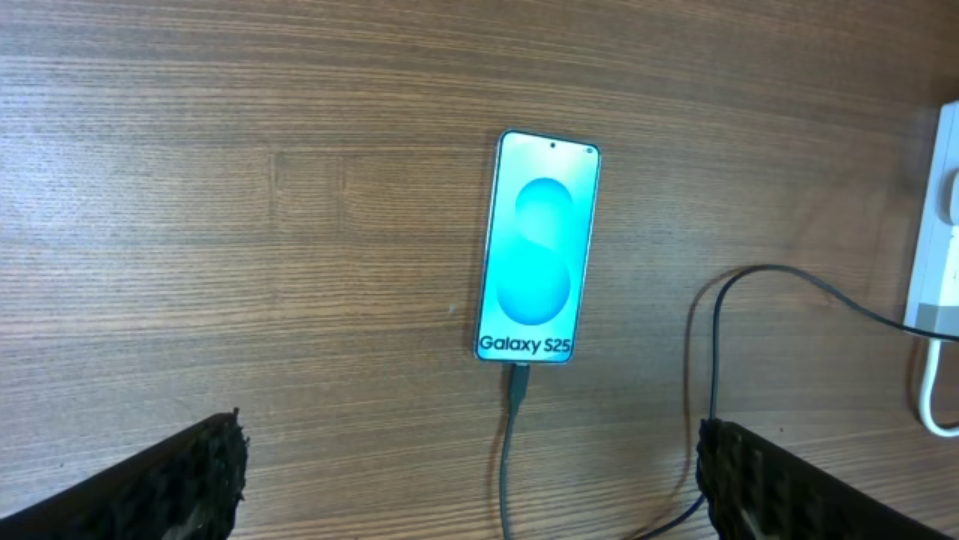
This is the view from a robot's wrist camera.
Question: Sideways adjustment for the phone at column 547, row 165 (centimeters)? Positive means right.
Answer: 4.3

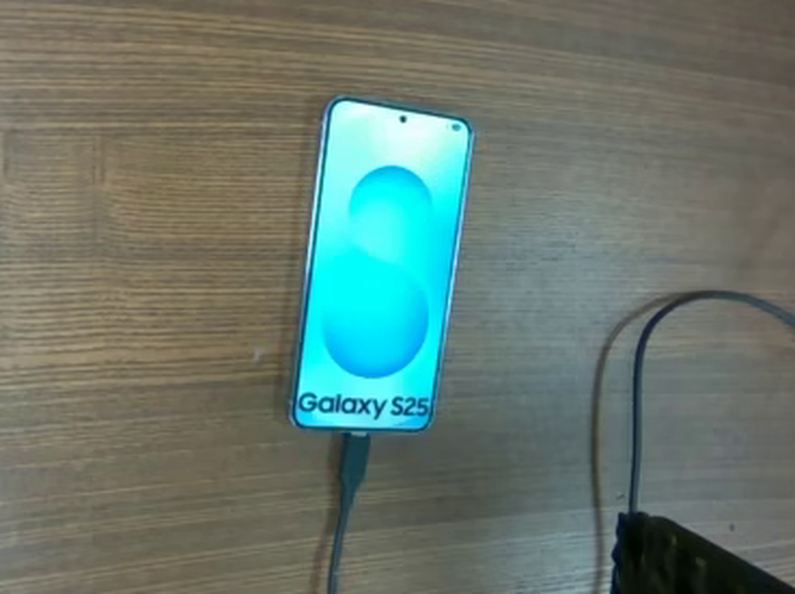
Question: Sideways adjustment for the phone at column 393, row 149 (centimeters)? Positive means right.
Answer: 4.1

